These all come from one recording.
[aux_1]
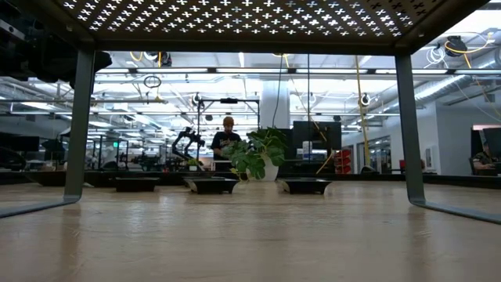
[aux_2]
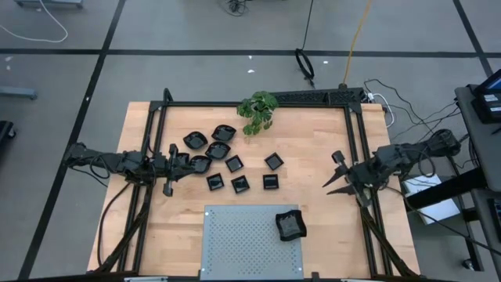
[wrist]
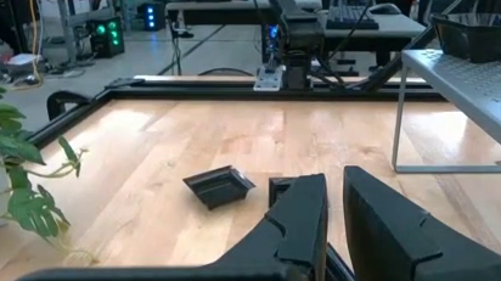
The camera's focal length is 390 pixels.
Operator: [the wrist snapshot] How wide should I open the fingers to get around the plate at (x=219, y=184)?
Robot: 2 inches
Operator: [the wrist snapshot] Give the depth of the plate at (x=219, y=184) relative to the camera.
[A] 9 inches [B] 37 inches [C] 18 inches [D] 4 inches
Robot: [C] 18 inches
